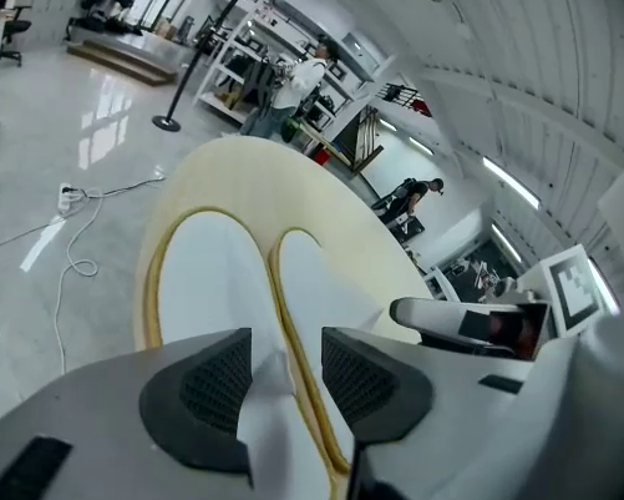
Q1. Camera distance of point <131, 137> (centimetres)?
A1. The camera is 97.3 centimetres from point <131, 137>.

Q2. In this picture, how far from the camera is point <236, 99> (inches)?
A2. Roughly 81.9 inches from the viewpoint.

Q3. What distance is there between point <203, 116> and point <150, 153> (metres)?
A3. ~1.447 metres

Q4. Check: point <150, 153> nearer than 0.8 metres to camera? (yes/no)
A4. no

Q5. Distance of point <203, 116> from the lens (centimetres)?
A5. Close to 198.0 centimetres.

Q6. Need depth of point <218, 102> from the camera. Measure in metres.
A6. It's 2.134 metres away.

